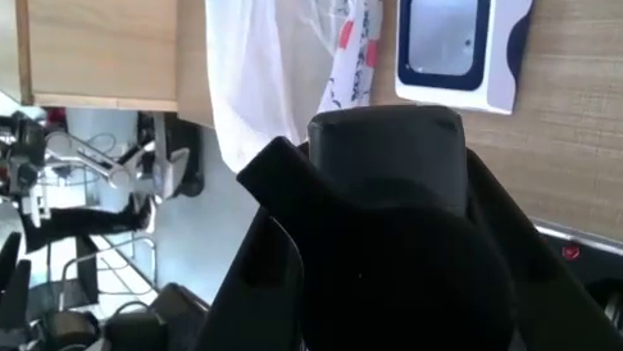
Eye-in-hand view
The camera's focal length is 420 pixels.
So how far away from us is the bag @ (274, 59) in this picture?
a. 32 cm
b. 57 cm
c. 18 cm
b. 57 cm

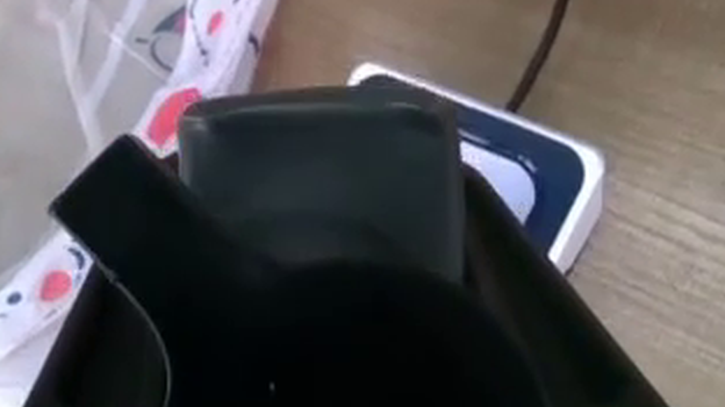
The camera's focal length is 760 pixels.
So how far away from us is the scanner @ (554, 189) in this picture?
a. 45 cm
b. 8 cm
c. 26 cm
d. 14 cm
c. 26 cm

